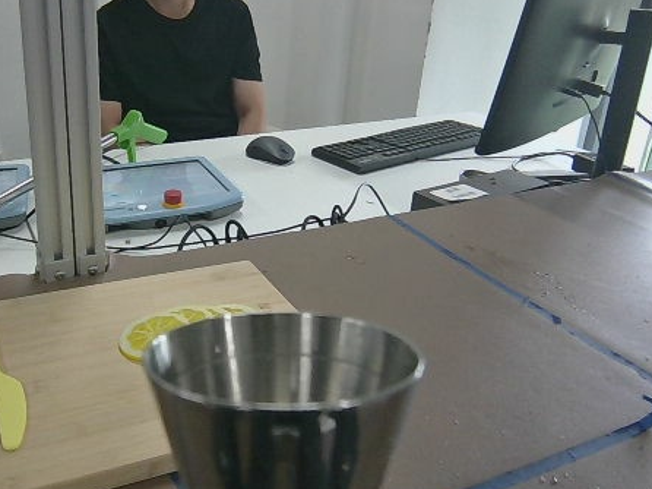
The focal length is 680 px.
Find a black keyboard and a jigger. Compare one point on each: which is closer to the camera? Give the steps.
Black keyboard: pixel (382, 151), depth ≈ 138.4 cm
Jigger: pixel (269, 390), depth ≈ 14.7 cm
Comparison: 14.7 < 138.4
Closer to the camera: jigger
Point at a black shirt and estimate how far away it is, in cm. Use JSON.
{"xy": [168, 68], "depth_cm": 170.1}
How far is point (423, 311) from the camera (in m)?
0.649
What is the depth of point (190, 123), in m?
1.759
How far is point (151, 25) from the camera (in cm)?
167.0
